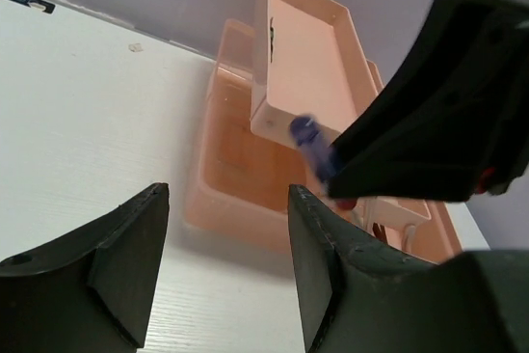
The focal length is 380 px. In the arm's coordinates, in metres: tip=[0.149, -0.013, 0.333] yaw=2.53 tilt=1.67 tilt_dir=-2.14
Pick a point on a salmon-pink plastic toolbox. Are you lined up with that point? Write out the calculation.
Salmon-pink plastic toolbox: at (282, 68)
Going straight down, the gripper lands: below the picture
Error right in the picture ≈ 0.131 m
Error up in the picture ≈ 0.346 m
Picture right, in the arm's axes = (cos(yaw), sin(yaw)) = (cos(2.53), sin(2.53)) = (-0.819, 0.574)
Picture up, in the arm's axes = (-sin(yaw), cos(yaw)) = (-0.574, -0.819)
Move = error right × picture right + error up × picture up = 0.131 × (-0.819, 0.574) + 0.346 × (-0.574, -0.819) = (-0.306, -0.208) m
New position = tip + move = (0.149, -0.013) + (-0.306, -0.208) = (-0.157, -0.221) m
Distance to move = √((-0.306)² + (-0.208)²) = 0.370 m
Lined up (within 0.02 m)? 0.370 ≥ 0.02, so no
